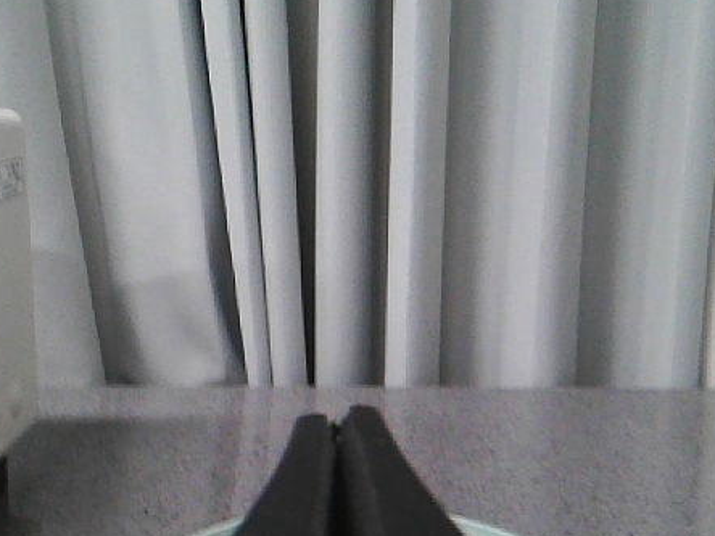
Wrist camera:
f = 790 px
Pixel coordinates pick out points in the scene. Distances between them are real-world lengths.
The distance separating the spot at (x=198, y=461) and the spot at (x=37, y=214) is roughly 0.248 m.
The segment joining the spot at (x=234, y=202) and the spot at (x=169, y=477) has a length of 0.230 m.
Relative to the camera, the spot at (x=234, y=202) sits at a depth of 0.615 m.
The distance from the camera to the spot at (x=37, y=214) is 0.607 m.
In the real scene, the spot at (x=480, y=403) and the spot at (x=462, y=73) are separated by 0.263 m, point to point.
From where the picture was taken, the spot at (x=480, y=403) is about 0.605 m away.
